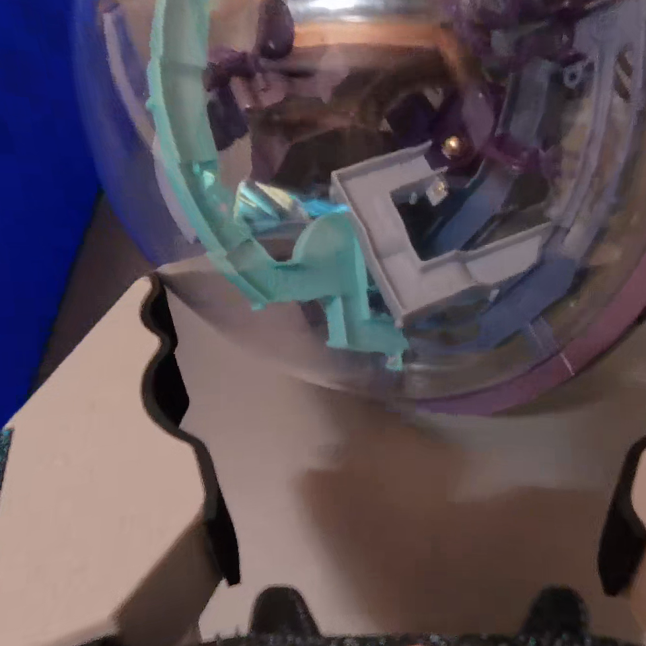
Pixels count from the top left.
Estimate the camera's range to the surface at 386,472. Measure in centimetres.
19.3 centimetres
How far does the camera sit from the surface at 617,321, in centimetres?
9.6 centimetres
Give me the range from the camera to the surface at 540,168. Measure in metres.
0.090 metres
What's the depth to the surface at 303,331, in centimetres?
11.2 centimetres
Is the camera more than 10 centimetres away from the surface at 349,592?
Yes
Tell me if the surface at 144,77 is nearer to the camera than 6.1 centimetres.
No
